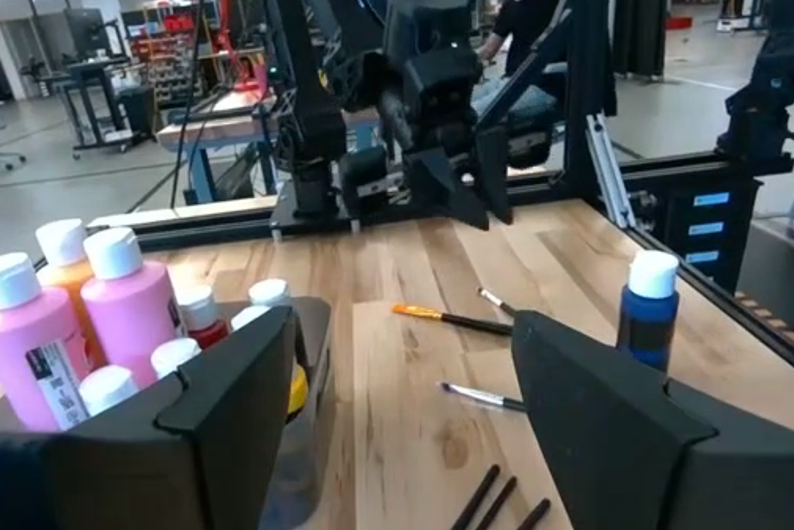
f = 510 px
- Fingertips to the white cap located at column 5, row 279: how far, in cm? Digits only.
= 25.2
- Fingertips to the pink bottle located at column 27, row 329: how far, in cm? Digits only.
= 24.5
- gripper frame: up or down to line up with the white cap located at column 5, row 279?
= down
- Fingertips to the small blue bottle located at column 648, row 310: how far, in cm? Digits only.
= 27.1
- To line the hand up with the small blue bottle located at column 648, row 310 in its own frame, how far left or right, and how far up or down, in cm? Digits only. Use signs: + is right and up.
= 17.1, -8.7
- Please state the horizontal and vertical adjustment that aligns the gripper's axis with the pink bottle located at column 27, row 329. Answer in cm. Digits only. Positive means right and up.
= -18.7, -7.4
